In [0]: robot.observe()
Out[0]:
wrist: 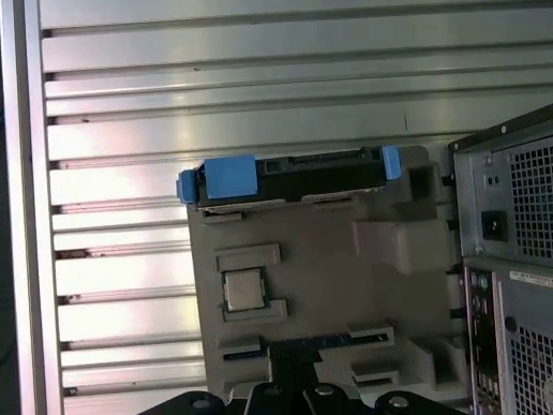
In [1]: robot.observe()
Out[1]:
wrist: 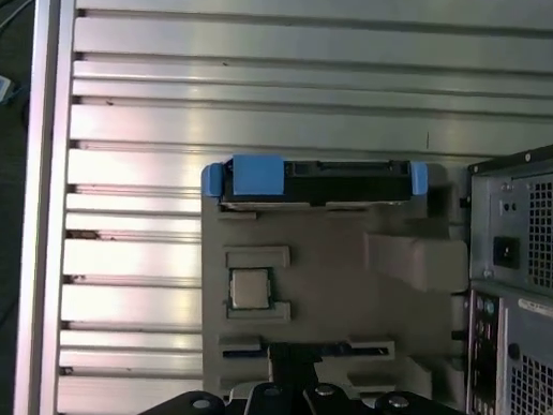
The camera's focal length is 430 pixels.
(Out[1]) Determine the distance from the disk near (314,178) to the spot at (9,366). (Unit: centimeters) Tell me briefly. About 131.0 cm.
